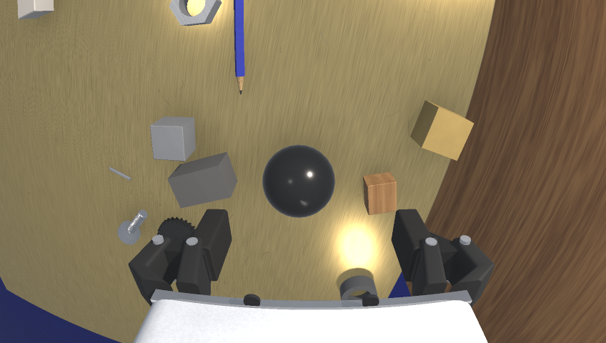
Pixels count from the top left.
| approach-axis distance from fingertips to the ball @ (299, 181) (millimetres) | 107 |
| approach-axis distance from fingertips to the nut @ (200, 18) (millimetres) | 147 |
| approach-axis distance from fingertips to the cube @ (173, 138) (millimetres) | 133 |
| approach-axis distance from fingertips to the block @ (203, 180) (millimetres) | 132 |
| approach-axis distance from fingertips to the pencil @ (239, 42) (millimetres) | 160 |
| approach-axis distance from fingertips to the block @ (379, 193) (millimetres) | 149 |
